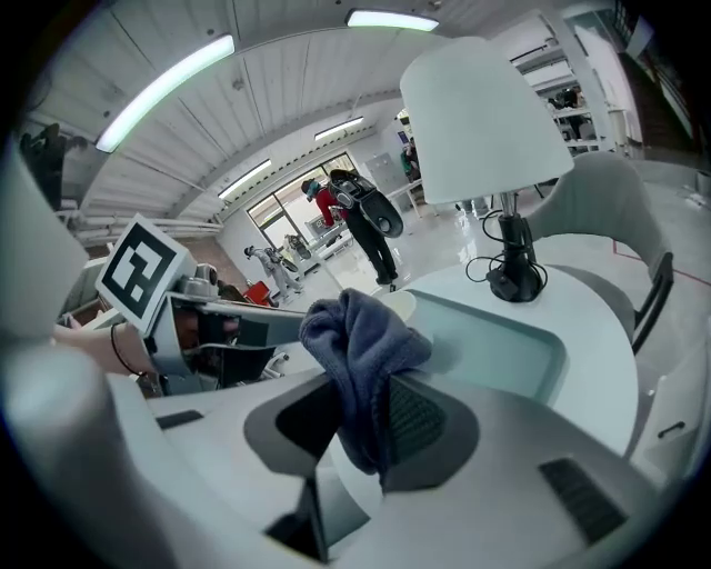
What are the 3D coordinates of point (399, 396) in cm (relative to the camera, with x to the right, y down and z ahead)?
(2.2, 6.2, 8.1)

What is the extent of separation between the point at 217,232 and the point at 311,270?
2800 mm

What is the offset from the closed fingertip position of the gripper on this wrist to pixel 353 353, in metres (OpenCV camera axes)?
(0.004, -0.013, -0.017)

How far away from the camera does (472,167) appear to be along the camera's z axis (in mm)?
123

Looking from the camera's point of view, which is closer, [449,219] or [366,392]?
[366,392]

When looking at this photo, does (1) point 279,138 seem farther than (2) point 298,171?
No

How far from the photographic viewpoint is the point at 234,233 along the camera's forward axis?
373.6cm

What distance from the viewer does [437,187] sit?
0.174 meters

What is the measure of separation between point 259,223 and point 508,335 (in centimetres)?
502.4

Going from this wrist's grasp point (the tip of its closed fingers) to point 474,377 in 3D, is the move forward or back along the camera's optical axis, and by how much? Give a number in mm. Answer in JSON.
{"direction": "forward", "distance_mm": 67}

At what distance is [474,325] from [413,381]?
222 mm

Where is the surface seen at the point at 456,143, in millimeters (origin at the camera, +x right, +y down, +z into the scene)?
(95, -138, 124)

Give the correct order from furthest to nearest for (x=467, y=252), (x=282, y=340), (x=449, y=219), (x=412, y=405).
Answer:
(x=449, y=219) > (x=467, y=252) > (x=282, y=340) > (x=412, y=405)

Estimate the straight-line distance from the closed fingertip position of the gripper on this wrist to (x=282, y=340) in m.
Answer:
0.061

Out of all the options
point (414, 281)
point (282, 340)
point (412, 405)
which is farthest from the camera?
point (414, 281)

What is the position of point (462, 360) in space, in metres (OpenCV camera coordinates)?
(0.144, 0.109, 0.202)

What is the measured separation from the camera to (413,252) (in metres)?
2.075

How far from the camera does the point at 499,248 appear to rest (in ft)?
4.132

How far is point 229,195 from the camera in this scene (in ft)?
10.001

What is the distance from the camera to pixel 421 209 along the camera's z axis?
3.355 metres

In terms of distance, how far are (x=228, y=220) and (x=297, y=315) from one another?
5.119 metres

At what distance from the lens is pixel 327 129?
249.3 centimetres

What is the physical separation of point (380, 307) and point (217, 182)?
151.42 inches

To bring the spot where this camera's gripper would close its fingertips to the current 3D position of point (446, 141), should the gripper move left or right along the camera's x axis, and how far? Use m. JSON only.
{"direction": "right", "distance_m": 0.096}

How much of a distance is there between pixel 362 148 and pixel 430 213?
272.1 cm

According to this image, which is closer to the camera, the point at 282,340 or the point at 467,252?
the point at 282,340

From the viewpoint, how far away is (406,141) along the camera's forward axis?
3.858 meters
